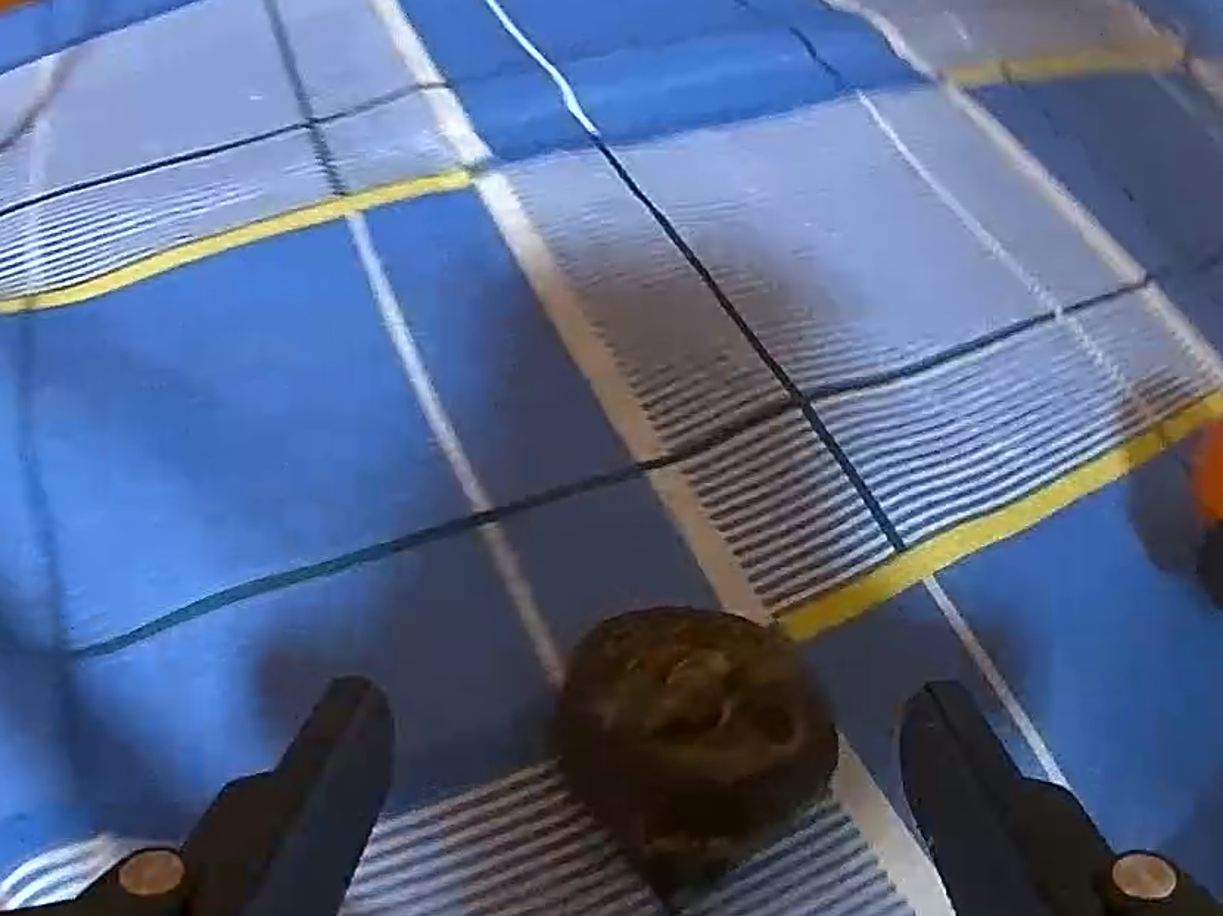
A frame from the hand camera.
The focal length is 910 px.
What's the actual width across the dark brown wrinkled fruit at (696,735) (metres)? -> 0.044 m
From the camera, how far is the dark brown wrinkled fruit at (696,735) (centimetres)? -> 13.8 cm
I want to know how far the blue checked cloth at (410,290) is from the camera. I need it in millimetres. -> 221 mm
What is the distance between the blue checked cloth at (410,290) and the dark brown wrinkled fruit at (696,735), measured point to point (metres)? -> 0.136 m
